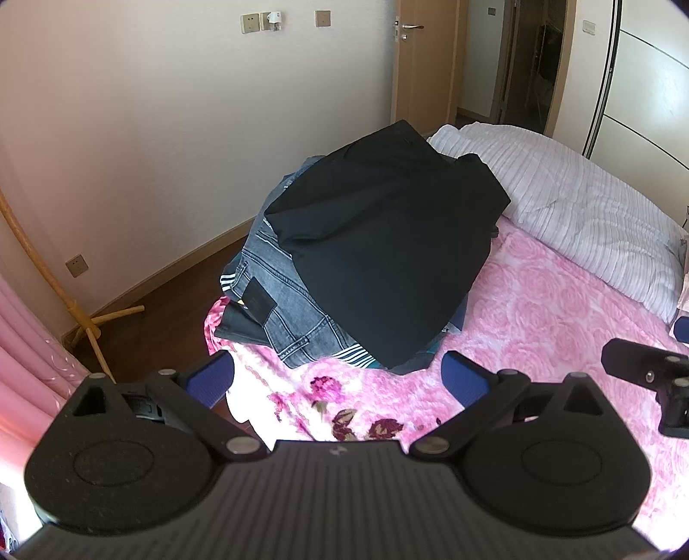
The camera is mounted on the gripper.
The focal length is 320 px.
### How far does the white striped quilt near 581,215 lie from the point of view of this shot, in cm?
That's 76.9cm.

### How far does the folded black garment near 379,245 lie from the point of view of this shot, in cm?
That's 44.8cm.

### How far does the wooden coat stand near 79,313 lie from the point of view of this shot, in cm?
That's 93.0cm.

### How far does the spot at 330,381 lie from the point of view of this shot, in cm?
That's 52.5cm.

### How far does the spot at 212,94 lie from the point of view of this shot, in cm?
That's 111.8cm.

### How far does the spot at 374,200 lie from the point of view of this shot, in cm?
That's 46.2cm.

